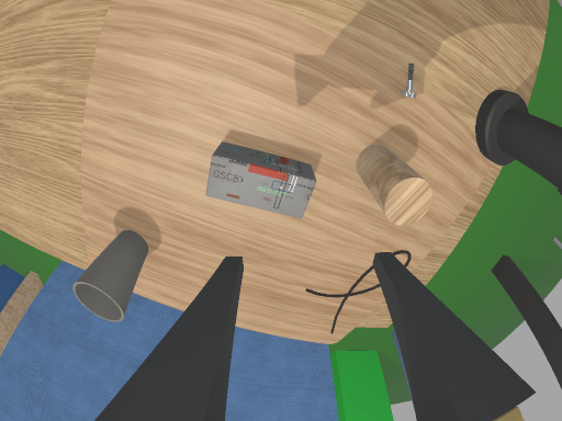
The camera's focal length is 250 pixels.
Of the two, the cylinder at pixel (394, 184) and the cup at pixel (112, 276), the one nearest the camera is the cylinder.
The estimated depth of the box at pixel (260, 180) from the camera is 198mm.
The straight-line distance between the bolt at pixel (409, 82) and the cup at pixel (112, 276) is 340mm.
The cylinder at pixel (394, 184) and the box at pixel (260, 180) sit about 103mm from each other.
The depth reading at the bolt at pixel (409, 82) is 180mm.
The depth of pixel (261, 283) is 319mm.
